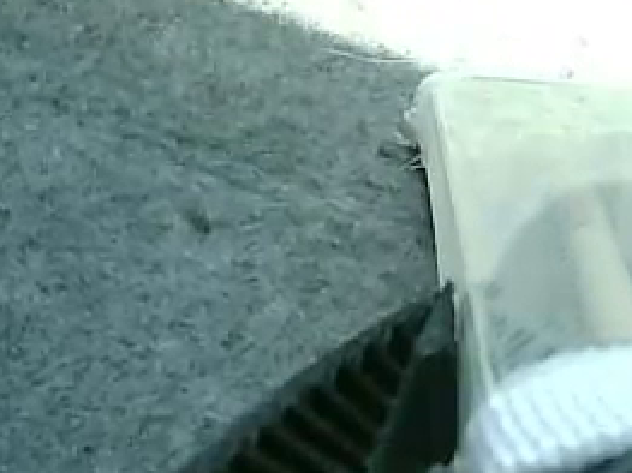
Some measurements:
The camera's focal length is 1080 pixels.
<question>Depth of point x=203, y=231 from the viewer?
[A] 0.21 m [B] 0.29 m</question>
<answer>[B]</answer>
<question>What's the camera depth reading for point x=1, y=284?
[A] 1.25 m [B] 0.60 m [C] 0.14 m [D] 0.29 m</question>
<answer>[D]</answer>
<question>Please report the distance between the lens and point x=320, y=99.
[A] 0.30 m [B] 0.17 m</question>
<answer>[A]</answer>
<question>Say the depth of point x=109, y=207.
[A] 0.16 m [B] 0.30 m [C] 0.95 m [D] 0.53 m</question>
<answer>[B]</answer>
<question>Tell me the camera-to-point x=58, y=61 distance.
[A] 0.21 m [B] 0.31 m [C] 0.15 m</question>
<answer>[B]</answer>
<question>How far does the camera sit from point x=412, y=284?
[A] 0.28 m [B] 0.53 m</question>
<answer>[A]</answer>
